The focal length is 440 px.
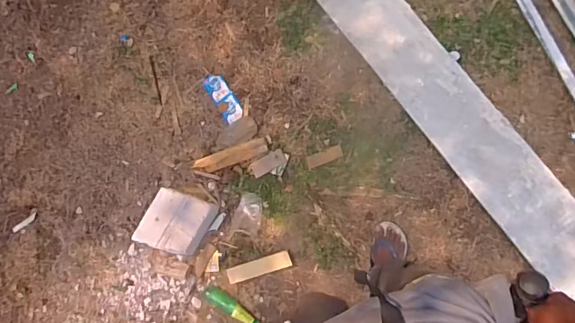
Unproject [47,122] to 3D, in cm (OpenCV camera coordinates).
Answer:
(-90.9, -14.5, 167.3)

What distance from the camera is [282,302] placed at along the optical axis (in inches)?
57.24

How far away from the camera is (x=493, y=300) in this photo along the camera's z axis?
58.3 centimetres

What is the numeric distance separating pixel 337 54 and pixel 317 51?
2.83 inches

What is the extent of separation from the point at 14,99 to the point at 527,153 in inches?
72.02

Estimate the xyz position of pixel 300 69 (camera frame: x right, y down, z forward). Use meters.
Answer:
(0.046, -0.316, 1.518)

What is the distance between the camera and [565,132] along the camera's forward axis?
1289mm

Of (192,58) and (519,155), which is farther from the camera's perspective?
(192,58)

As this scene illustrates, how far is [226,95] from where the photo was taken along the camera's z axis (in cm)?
157.1

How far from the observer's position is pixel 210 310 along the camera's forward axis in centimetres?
150.6

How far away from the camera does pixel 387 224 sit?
136.2cm

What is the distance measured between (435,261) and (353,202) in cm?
30.8

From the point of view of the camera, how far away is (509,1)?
1.384 meters

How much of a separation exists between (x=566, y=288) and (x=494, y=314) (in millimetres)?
854

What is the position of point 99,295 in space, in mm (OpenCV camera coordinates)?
(-688, 492, 1589)

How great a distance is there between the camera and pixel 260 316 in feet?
4.778

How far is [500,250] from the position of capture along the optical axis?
4.133ft

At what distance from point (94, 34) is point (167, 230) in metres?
0.807

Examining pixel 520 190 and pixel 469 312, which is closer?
pixel 469 312

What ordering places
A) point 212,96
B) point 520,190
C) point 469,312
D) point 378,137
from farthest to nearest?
1. point 212,96
2. point 378,137
3. point 520,190
4. point 469,312

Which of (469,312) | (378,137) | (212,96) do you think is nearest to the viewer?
(469,312)

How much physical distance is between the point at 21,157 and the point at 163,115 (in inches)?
23.89

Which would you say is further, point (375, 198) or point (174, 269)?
point (174, 269)
